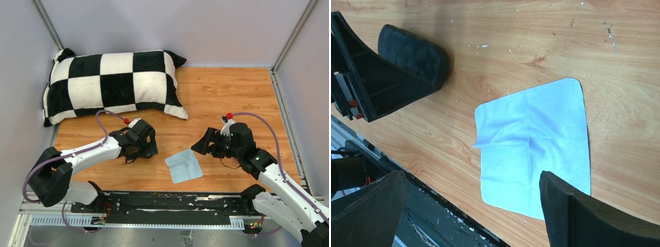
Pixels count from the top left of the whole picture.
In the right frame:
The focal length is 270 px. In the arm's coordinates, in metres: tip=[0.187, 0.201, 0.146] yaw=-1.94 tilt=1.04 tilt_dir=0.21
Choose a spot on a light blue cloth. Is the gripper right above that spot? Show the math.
Light blue cloth: pixel (534, 146)
Going straight down, the gripper lands at: (573, 157)
Error right in the picture ≈ -0.041 m
Error up in the picture ≈ 0.009 m
Picture right, in the arm's axes = (cos(yaw), sin(yaw)) = (cos(-1.94), sin(-1.94)) = (-0.361, -0.933)
Picture up, in the arm's axes = (-sin(yaw), cos(yaw)) = (0.933, -0.361)
Move = error right * picture right + error up * picture up = -0.041 * (-0.361, -0.933) + 0.009 * (0.933, -0.361) = (0.023, 0.035) m
New position = tip + move = (0.187, 0.201) + (0.023, 0.035) = (0.210, 0.236) m
Distance to move = sqrt(0.023^2 + 0.035^2) = 0.042 m
Lined up (within 0.02 m)? 0.042 >= 0.02, so no
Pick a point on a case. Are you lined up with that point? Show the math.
Case: pixel (414, 55)
Going straight down, the gripper lands at: (573, 157)
Error right in the picture ≈ -0.211 m
Error up in the picture ≈ 0.123 m
Picture right, in the arm's axes = (cos(yaw), sin(yaw)) = (cos(-1.94), sin(-1.94)) = (-0.361, -0.933)
Picture up, in the arm's axes = (-sin(yaw), cos(yaw)) = (0.933, -0.361)
Move = error right * picture right + error up * picture up = -0.211 * (-0.361, -0.933) + 0.123 * (0.933, -0.361) = (0.191, 0.152) m
New position = tip + move = (0.187, 0.201) + (0.191, 0.152) = (0.378, 0.353) m
Distance to move = sqrt(0.191^2 + 0.152^2) = 0.244 m
Lined up (within 0.02 m)? 0.244 >= 0.02, so no
